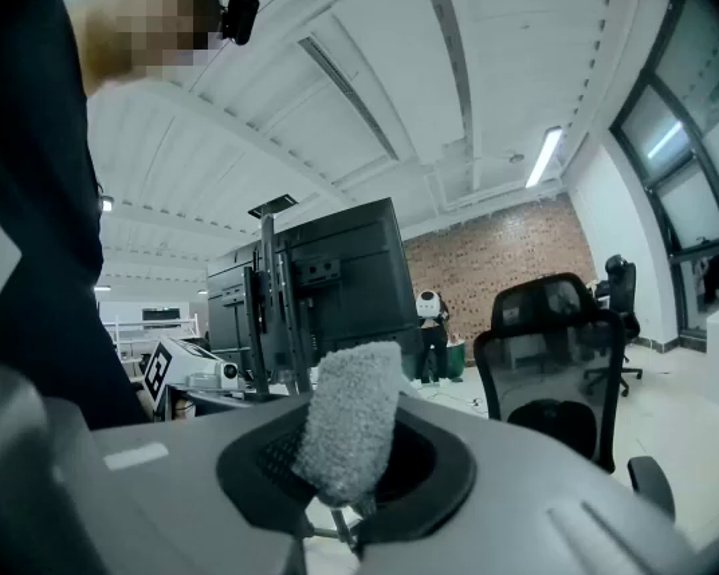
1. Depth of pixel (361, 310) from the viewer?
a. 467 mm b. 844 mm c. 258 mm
b.
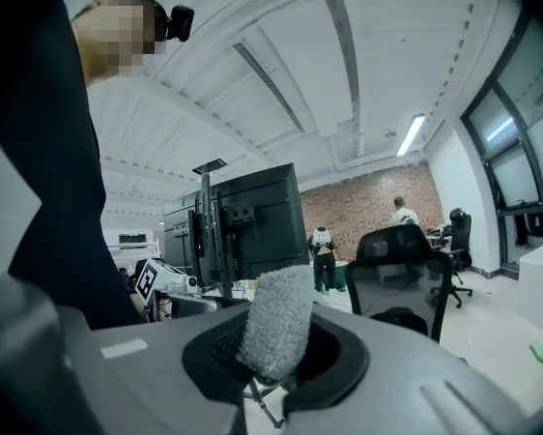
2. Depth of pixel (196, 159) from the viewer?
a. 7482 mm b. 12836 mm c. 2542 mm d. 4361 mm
c.
